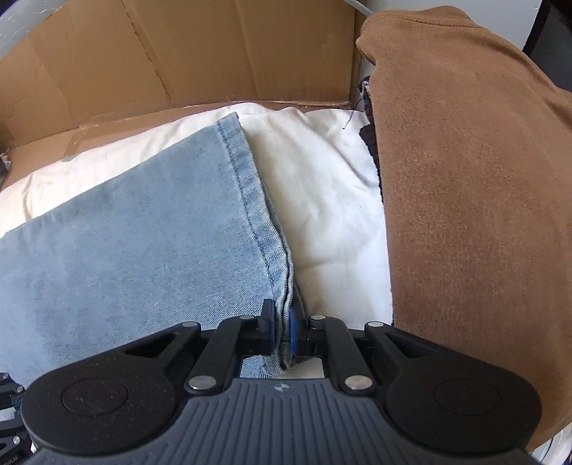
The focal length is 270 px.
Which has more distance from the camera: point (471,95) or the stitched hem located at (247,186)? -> the stitched hem located at (247,186)
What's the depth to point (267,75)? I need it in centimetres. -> 24.0 cm
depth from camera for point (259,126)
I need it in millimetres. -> 217 mm
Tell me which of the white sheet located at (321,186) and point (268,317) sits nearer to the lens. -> point (268,317)
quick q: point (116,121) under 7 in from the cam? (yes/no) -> no
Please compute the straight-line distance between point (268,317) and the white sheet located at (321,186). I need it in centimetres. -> 13.0 cm
